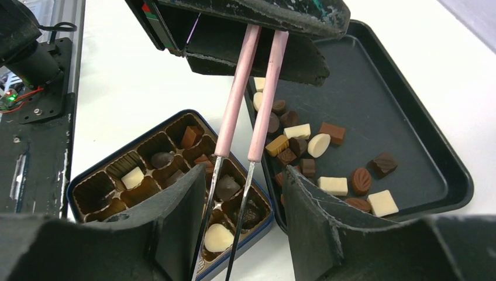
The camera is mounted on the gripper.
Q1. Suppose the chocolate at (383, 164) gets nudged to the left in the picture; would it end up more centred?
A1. yes

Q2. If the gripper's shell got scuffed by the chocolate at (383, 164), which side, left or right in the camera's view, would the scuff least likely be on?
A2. left

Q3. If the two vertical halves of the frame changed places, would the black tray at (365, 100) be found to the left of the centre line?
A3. yes

